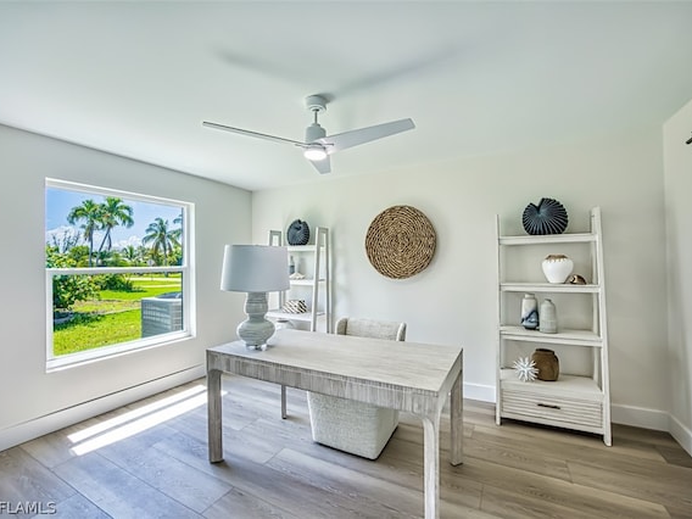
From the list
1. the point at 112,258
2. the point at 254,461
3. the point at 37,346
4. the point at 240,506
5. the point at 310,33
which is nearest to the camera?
the point at 310,33

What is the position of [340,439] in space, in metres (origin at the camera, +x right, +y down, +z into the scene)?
(-0.03, 1.27, 2.22)

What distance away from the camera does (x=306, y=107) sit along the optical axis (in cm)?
204

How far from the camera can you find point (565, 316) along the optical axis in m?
2.62

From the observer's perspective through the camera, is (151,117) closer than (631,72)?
No

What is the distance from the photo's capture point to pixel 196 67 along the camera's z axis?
1688mm

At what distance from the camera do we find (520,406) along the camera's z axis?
2.47 m

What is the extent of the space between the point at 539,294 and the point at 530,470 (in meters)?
1.42

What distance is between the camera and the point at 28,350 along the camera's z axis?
8.27ft

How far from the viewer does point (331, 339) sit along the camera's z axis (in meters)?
2.33

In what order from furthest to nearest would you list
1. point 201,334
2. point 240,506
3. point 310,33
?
point 201,334
point 240,506
point 310,33

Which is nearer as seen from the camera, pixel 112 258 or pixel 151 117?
pixel 151 117

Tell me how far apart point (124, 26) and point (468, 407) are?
3.48m

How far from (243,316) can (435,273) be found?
8.75ft

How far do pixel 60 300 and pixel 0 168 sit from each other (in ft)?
3.54

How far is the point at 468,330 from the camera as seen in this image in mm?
3033

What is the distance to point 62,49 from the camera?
1564 millimetres

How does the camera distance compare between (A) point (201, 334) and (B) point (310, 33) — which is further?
(A) point (201, 334)

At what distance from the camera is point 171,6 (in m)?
1.29

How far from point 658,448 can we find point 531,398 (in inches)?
31.8

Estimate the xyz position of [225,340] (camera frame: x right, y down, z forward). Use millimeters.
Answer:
(-1536, 1045, 4124)

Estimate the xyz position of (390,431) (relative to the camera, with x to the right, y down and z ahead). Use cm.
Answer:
(34, 130, 235)

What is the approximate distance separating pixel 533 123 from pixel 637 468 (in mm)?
2421
